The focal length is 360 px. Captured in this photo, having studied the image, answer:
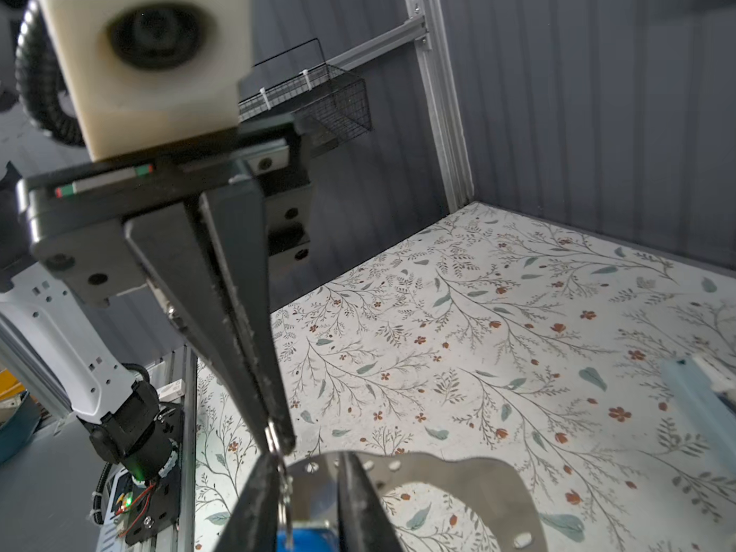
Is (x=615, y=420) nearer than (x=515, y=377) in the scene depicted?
Yes

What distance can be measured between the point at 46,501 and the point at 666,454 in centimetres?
80.7

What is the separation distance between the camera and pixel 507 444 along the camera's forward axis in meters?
0.408

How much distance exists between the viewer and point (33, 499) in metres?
0.507

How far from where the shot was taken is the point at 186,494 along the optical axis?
448mm

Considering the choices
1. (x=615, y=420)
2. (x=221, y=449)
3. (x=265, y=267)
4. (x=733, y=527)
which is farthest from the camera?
(x=221, y=449)

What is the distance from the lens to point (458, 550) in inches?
13.42

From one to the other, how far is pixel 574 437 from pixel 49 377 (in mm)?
890

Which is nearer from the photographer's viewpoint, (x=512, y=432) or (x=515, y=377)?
(x=512, y=432)

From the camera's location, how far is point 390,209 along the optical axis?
88.3 centimetres

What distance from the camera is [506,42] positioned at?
652mm

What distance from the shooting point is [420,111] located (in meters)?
0.834

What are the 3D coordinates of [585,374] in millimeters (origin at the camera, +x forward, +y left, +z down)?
(451, -238, 103)

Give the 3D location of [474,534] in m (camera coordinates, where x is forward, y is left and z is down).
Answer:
(0.348, -0.092, 0.219)

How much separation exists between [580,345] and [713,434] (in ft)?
0.459

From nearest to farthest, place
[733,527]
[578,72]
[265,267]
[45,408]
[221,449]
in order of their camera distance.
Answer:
[265,267]
[733,527]
[221,449]
[578,72]
[45,408]

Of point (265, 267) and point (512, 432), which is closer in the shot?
point (265, 267)

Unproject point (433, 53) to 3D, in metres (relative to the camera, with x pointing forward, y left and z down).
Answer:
(0.777, -0.131, -0.440)

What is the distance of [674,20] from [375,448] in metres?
0.572

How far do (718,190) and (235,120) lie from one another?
608 mm

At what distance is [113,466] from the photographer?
52.1 centimetres

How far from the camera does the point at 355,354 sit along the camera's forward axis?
1.903 ft

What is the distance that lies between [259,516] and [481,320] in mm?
526
